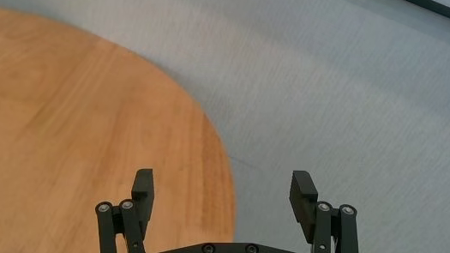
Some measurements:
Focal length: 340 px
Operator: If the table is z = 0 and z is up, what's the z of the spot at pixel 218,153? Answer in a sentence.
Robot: Measured up from the table, the spot at pixel 218,153 is at 0.0 centimetres.
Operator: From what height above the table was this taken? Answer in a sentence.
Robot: The lens's height over the table is 25.3 centimetres.
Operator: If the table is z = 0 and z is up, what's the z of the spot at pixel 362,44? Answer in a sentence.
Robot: Measured up from the table, the spot at pixel 362,44 is at 16.1 centimetres.
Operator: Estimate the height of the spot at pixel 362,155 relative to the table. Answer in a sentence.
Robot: Measured up from the table, the spot at pixel 362,155 is at 0.0 centimetres.
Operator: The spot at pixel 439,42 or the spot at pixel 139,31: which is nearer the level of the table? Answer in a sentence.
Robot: The one that's lower is the spot at pixel 139,31.
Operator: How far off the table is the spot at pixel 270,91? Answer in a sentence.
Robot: Relative to the table, the height of the spot at pixel 270,91 is 3.5 centimetres.
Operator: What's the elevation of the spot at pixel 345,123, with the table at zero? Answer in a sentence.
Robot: The spot at pixel 345,123 is 3.7 centimetres above the table.
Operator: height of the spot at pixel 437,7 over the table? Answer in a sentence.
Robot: Relative to the table, the height of the spot at pixel 437,7 is 24.3 centimetres.
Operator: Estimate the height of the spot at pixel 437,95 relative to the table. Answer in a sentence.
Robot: Measured up from the table, the spot at pixel 437,95 is at 13.6 centimetres.
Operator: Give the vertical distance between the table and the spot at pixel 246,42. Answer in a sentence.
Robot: Relative to the table, the height of the spot at pixel 246,42 is 9.5 centimetres.
